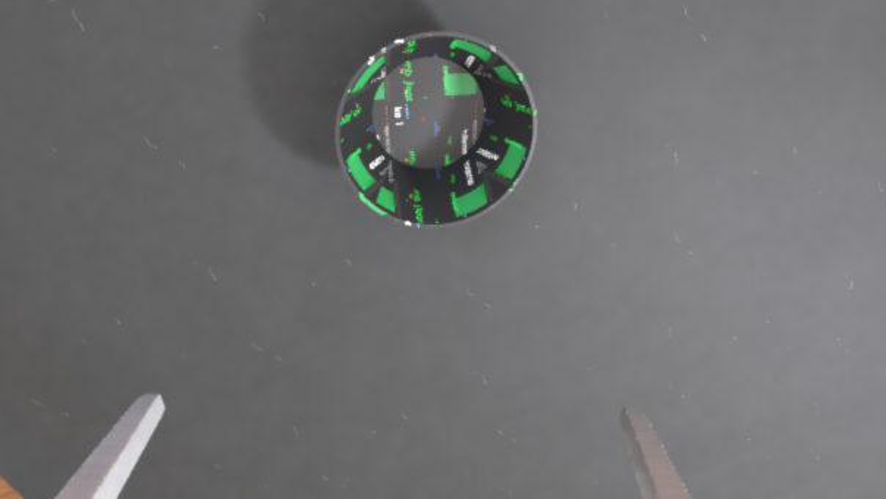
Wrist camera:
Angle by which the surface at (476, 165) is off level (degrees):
66
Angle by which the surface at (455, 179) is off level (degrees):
66
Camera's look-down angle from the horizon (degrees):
57
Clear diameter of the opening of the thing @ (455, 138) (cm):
11.1
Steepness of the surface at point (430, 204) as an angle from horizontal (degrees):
66
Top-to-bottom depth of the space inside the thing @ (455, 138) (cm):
4.4
